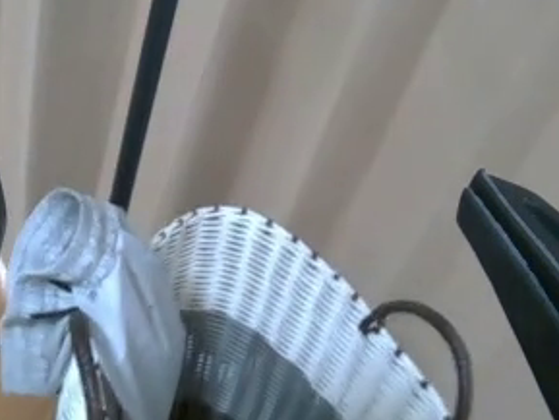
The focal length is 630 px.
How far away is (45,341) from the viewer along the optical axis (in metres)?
0.488

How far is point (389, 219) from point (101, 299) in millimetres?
555

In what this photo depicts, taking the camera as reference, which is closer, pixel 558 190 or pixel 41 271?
pixel 41 271

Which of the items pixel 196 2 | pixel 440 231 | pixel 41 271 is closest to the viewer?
pixel 41 271

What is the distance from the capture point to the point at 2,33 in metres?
0.794

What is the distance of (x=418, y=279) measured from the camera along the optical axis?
1026mm

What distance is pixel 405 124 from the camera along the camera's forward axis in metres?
0.847

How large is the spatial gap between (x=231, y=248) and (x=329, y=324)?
0.153 m

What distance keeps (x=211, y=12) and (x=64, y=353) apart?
44.9 centimetres

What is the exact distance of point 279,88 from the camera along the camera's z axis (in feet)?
2.665

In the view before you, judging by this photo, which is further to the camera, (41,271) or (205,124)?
(205,124)

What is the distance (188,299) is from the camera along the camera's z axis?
787mm

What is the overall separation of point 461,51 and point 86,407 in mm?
594

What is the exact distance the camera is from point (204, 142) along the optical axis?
866 mm

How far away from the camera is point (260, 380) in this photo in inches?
30.33

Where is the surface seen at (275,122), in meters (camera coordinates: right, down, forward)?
(-0.008, -0.115, 0.846)

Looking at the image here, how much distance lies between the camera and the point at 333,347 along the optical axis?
662 mm

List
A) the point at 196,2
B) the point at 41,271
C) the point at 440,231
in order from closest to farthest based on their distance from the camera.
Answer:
the point at 41,271 → the point at 196,2 → the point at 440,231

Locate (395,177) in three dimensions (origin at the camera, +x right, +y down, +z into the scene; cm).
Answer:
(15.6, -4.5, 90.1)

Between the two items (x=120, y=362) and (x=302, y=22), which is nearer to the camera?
(x=120, y=362)

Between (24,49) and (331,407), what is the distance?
596 millimetres

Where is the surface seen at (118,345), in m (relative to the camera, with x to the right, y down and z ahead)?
(-0.129, 0.109, 0.490)

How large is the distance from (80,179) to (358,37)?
1.486ft
